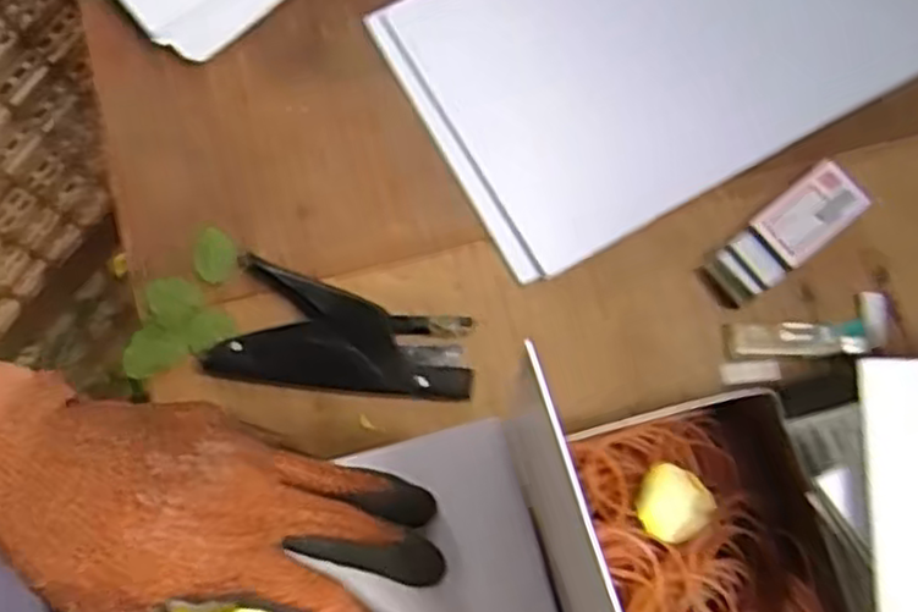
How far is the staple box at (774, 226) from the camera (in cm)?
52.9
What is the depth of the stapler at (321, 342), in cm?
50.2
